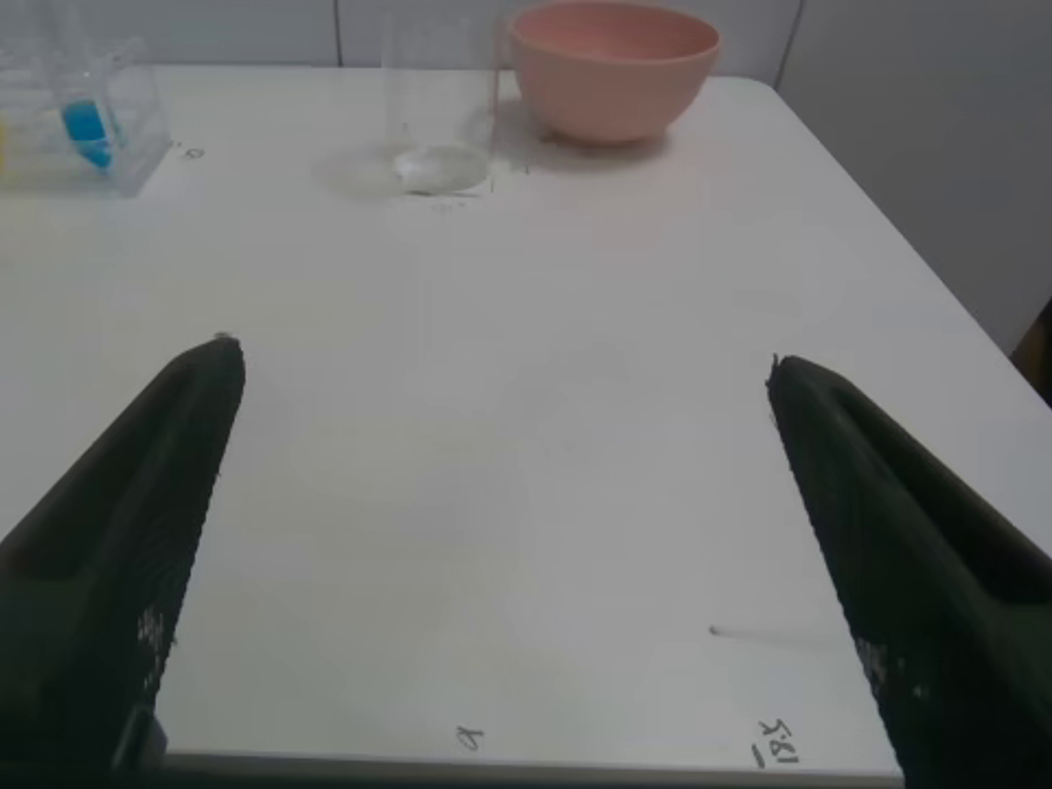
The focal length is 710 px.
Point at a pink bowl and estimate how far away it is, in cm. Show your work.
Location: (599, 95)
Opposite edges: (516, 72), (709, 72)
Size in the image = 709 - 516 = 193 px
Physical size ≈ 12.8 cm
Distance from the camera = focal length * physical size / size in the image = 710 * 12.8 / 193 = 47.1 cm
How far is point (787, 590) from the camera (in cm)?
25.3
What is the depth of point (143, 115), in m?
0.504
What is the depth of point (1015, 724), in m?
0.068
